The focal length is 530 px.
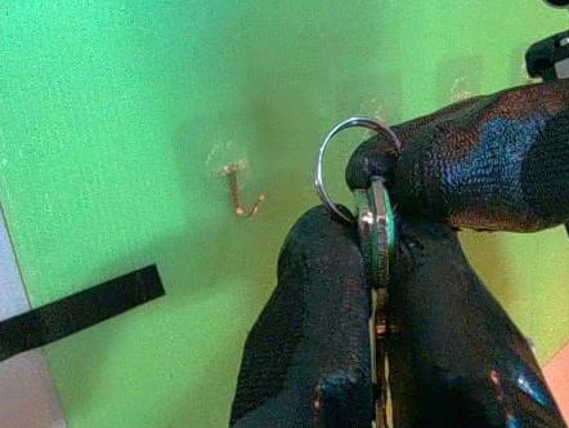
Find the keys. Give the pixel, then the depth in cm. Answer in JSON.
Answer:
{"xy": [376, 237], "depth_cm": 8.4}

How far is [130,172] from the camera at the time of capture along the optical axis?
23.0 cm

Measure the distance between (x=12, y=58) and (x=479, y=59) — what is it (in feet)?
0.973

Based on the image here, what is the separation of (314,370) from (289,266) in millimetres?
23

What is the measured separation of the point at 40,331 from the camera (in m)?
0.224

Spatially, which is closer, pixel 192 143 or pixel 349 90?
pixel 192 143

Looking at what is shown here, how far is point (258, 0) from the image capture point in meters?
0.245

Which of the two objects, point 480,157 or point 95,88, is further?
point 95,88

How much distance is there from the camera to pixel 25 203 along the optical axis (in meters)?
0.209

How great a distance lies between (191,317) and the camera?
26.3 cm

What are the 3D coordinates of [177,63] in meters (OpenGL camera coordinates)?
(-0.046, 0.065, -0.230)

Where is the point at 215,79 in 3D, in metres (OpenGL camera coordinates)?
(-0.031, 0.062, -0.242)

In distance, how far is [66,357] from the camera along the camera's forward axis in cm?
23.2

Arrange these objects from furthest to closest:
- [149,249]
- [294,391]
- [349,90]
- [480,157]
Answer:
[349,90] → [149,249] → [480,157] → [294,391]

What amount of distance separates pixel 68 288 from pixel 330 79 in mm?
164

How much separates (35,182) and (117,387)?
10.1 centimetres

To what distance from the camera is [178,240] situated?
0.821ft

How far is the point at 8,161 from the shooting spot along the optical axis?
0.202 metres

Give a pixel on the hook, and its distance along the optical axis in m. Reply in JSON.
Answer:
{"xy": [234, 187], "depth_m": 0.261}
